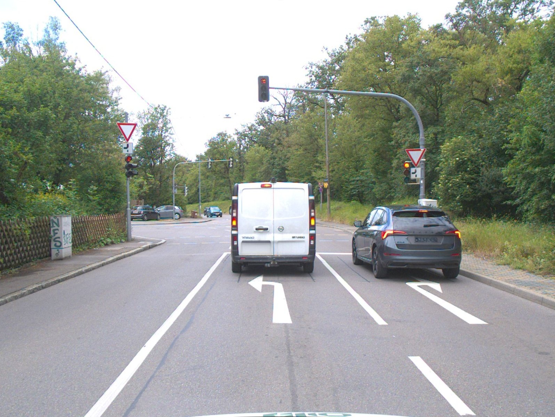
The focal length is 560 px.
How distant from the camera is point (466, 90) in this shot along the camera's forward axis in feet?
97.8

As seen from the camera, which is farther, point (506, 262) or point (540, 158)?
point (540, 158)

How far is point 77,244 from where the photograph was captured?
16878 millimetres

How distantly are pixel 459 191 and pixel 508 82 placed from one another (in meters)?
5.26

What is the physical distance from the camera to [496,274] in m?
11.3

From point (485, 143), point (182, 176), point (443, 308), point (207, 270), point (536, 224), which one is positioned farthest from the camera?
point (182, 176)

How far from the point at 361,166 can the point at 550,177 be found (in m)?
30.1

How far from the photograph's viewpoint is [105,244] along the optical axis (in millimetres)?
19249

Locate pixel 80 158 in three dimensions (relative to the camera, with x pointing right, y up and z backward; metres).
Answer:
(-7.81, 1.86, -22.19)

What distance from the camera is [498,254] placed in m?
14.0

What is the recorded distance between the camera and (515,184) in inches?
889

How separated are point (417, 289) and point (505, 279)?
1771 millimetres

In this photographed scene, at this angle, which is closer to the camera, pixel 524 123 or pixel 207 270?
pixel 207 270

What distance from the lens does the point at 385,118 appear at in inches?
1596

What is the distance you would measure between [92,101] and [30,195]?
25.1 feet

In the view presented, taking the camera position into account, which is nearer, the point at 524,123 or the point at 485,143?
the point at 524,123

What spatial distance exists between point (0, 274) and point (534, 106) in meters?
18.7

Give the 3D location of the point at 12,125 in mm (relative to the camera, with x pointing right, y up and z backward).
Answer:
(-6391, 1902, -13498)

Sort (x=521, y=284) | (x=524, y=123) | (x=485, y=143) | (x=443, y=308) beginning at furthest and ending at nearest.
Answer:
(x=485, y=143) → (x=524, y=123) → (x=521, y=284) → (x=443, y=308)

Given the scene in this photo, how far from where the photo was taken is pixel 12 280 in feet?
37.9

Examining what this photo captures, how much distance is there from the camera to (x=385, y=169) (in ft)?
130

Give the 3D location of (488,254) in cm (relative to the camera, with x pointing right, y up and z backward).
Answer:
(562, -117, -1493)

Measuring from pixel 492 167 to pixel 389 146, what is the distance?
13994 millimetres
